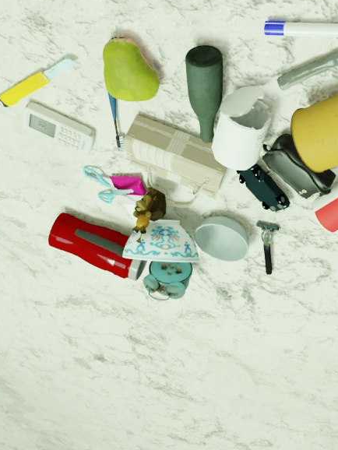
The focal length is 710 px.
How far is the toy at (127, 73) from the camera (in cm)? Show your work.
Edge pixels: (128, 39), (128, 101)
True size ≈ 9.7 cm
Size in the image = 101 − 39 = 62 px
Distance = focal length × true size / size in the image = 710 × 9.7 / 62 = 111.1 cm
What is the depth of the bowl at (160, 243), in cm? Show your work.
Edge pixels: (123, 247), (197, 248)
True size ≈ 13.9 cm
Size in the image = √((197 − 123)² + (248 − 247)²) = 74 px
Distance = focal length × true size / size in the image = 710 × 13.9 / 74 = 133.4 cm
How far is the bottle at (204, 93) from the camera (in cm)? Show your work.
Edge pixels: (203, 44), (207, 142)
True size ≈ 15.1 cm
Size in the image = √((207 − 203)² + (142 − 44)²) = 98 px
Distance = focal length × true size / size in the image = 710 × 15.1 / 98 = 109.4 cm
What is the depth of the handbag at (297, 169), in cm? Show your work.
Edge pixels: (273, 143), (328, 193)
True size ≈ 11.7 cm
Size in the image = √((328 − 273)² + (193 − 143)²) = 74 px
Distance = focal length × true size / size in the image = 710 × 11.7 / 74 = 112.3 cm
